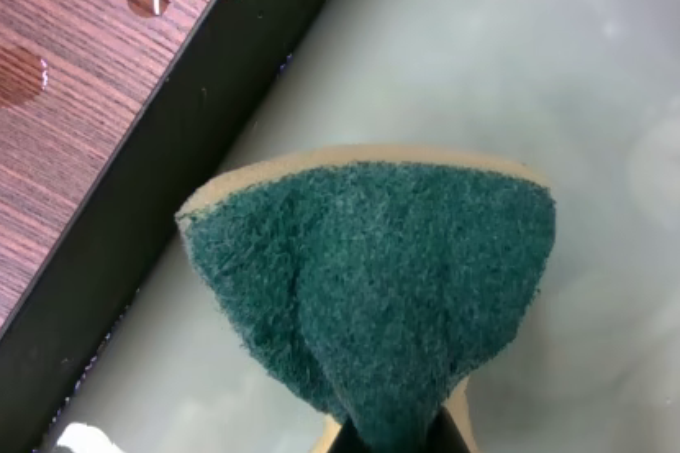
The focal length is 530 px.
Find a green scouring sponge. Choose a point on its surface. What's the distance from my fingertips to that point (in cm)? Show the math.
Where the fingertips would meet: pixel (397, 436), depth ≈ 9.5 cm
Green scouring sponge: pixel (371, 247), depth ≈ 7.5 cm
Ahead = object depth − fingertip depth = 7.5 − 9.5 = -2.0 cm
Right of the fingertips ≈ -0.4 cm
Down from the fingertips ≈ -3.4 cm
Total distance = √(ahead² + right² + down²) = √((-2.0)² + (-0.4)² + (-3.4)²) = 4.0 cm
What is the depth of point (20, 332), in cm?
10.7
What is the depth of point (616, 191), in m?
0.149
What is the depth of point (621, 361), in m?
0.152
